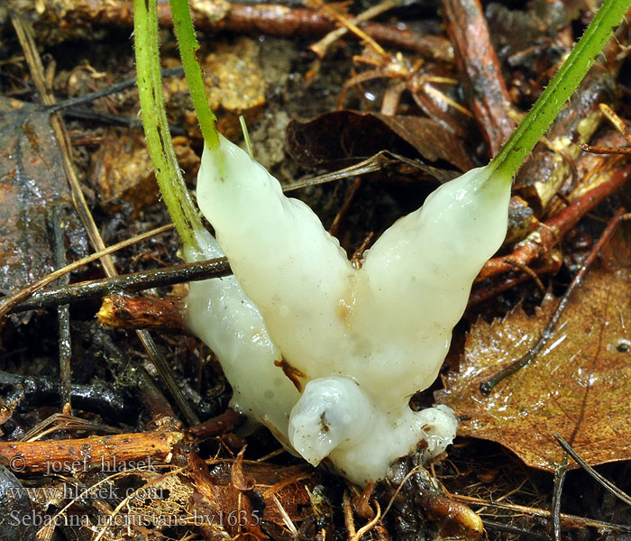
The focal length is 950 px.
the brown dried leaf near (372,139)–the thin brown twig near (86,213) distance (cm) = 4
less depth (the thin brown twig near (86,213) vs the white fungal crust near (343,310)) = white fungal crust
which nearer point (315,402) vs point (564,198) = point (315,402)
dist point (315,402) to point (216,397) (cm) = 2
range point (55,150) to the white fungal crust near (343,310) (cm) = 6
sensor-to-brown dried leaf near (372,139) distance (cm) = 14
